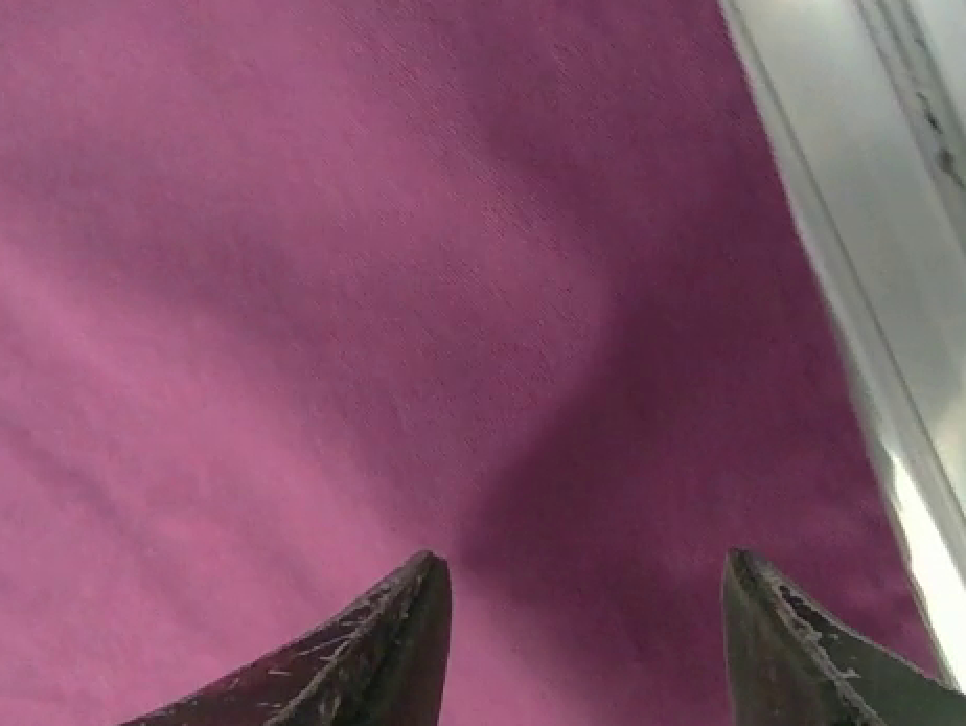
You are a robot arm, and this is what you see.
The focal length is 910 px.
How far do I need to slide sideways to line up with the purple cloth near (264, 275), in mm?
61 millimetres left
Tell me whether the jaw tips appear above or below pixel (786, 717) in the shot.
above
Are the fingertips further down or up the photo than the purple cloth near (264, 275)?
down
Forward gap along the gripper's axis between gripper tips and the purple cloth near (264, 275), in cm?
5.6 centimetres
